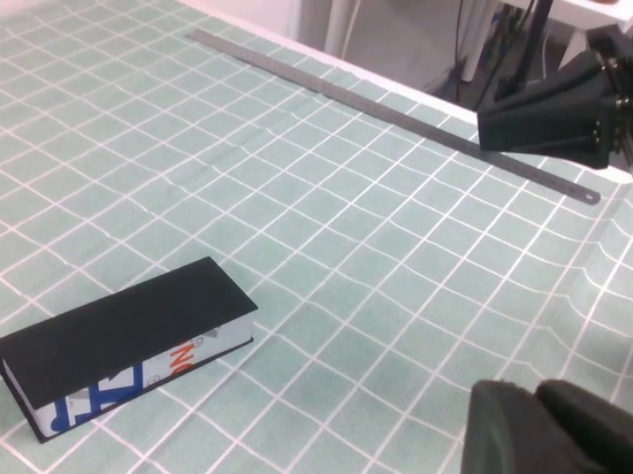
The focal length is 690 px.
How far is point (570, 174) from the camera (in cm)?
73.4
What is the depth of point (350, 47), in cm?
156.9
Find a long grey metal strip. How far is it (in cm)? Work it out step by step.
Position in the image: (356, 97)
Edge pixels: (190, 32), (598, 201)
Span in pixels = √((598 - 190)² + (201 - 32)²) = 442 px
Actual span ≈ 52.2 cm
Depth = focal length × actual span / span in pixels = 690 × 52.2 / 442 = 81.5 cm
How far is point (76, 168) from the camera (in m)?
0.660
